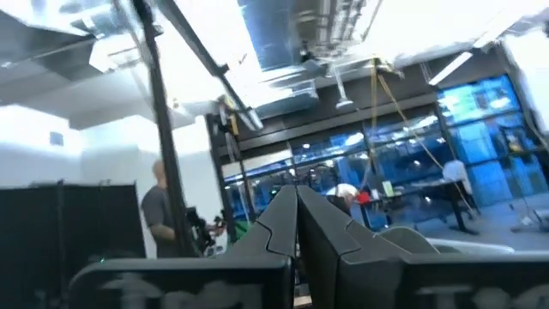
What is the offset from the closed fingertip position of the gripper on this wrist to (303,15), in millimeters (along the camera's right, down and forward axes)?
(310, -1473, 2812)

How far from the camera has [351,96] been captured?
501.0cm

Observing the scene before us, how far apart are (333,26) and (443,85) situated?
9.410ft

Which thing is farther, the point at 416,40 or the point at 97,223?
the point at 416,40

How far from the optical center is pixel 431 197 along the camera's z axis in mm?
4635

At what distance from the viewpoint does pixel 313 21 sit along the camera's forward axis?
307.1 centimetres

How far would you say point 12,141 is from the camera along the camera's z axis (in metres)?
3.056

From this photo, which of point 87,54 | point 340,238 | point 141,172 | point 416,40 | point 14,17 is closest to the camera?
point 340,238

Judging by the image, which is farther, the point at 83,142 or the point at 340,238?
the point at 83,142

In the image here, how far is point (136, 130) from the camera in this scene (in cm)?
369.3

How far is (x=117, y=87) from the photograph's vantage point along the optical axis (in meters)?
3.485

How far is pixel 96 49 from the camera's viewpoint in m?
2.799

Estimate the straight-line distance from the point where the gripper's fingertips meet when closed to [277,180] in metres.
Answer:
4.685

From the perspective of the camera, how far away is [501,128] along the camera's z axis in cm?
466.8

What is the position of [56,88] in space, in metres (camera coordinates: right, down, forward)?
(-2.525, -0.753, 3.219)

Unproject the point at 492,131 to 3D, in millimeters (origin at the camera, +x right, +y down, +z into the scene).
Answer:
(3745, -369, 4694)

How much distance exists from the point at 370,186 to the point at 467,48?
2.931 metres

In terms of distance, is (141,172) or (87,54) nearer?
(87,54)

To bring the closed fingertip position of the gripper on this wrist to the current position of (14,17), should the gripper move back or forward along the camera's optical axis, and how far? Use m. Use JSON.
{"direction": "forward", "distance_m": 2.204}

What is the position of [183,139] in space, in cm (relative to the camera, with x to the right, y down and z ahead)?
(-123.3, -19.3, 384.2)

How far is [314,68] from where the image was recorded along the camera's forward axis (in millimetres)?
4141

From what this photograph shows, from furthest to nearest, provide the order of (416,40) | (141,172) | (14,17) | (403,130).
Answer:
(403,130), (416,40), (141,172), (14,17)

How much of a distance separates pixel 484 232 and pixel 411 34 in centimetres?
302.1

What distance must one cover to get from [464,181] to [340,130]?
2214 mm

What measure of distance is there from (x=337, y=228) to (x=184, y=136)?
3986 mm

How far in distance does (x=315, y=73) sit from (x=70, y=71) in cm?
316.3

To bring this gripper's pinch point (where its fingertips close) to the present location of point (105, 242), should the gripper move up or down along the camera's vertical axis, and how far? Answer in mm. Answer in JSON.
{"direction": "down", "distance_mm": 932}
